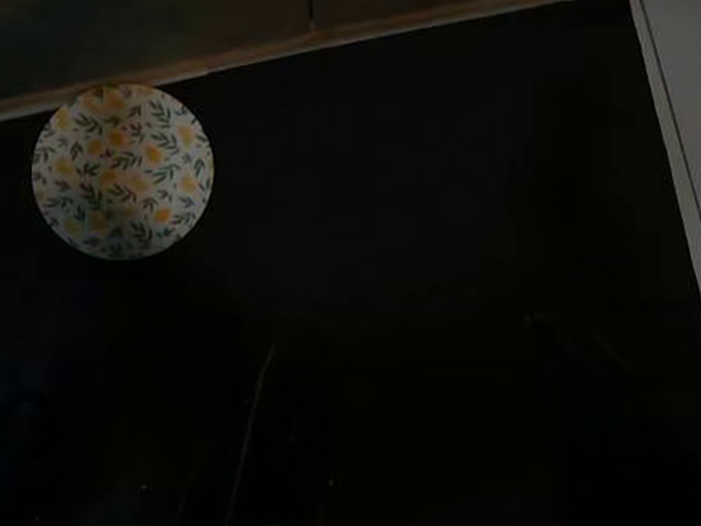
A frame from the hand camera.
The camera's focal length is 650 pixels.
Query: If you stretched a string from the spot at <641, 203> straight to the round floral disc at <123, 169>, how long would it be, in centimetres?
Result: 57.4
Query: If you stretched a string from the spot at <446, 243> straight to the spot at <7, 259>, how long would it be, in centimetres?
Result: 47.0
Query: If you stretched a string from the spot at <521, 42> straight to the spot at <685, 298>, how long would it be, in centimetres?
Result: 34.4
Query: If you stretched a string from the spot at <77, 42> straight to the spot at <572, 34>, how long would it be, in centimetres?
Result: 52.2
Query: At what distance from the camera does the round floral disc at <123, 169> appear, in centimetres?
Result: 70.0
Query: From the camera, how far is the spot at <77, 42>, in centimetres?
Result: 55.2
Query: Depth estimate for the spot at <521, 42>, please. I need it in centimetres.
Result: 71.8
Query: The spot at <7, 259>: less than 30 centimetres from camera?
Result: No
